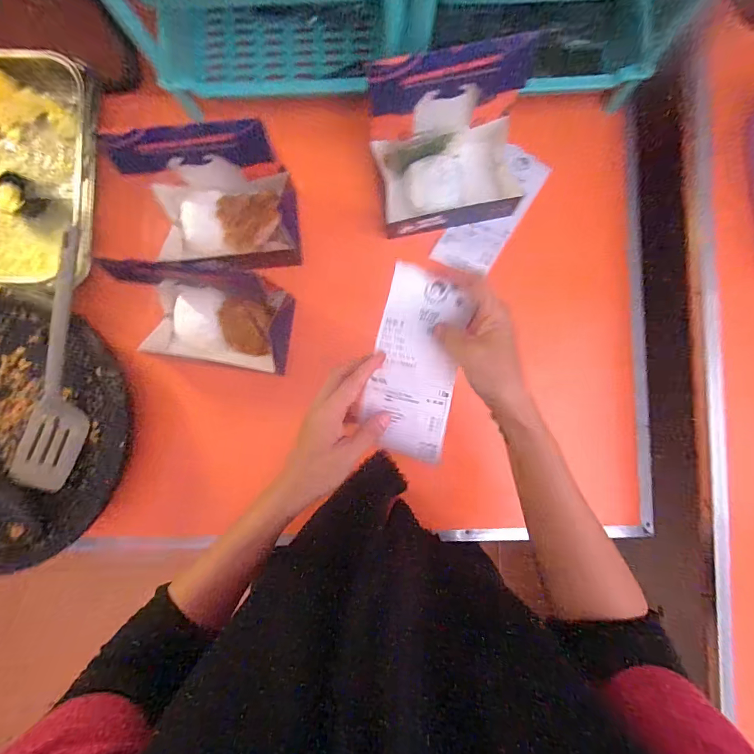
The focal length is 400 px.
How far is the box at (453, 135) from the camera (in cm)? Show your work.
Edges: (455, 45), (455, 227)
Physical size ≈ 21.3 cm
Size in pixels = 227 - 45 = 182 px
Depth = focal length * physical size / size in pixels = 400 * 21.3 / 182 = 46.8 cm
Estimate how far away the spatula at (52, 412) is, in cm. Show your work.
Edges: (76, 227), (15, 482)
Physical size ≈ 31.8 cm
Size in pixels = sqrt((76 - 15)^2 + (482 - 227)^2) = 262 px
Depth = focal length * physical size / size in pixels = 400 * 31.8 / 262 = 48.5 cm
